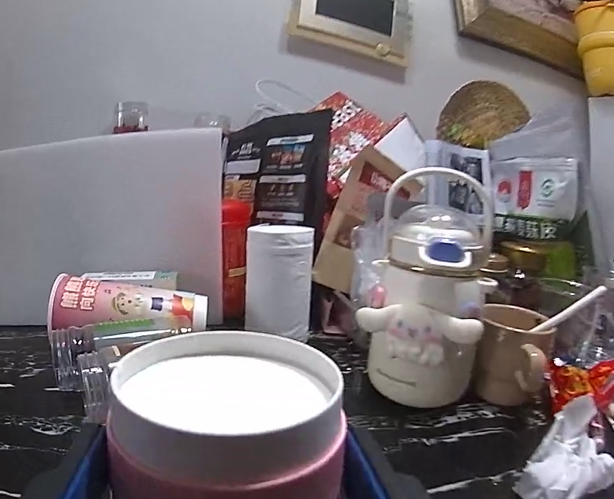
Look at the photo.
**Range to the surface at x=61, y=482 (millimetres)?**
71 millimetres.

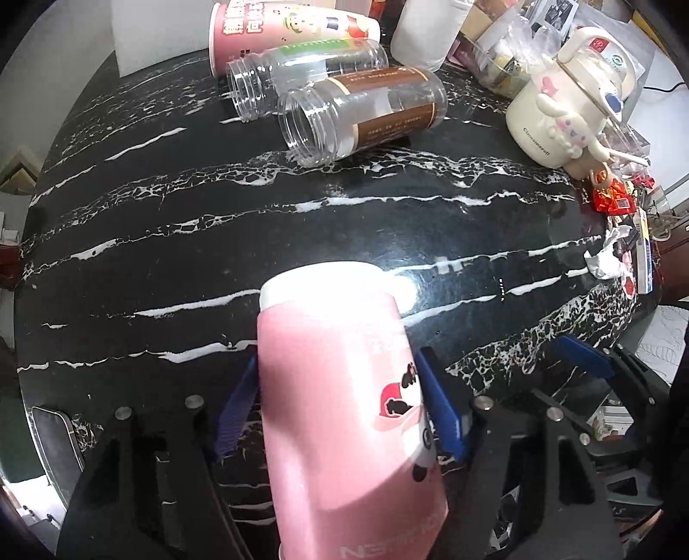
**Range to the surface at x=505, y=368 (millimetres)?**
162 millimetres.

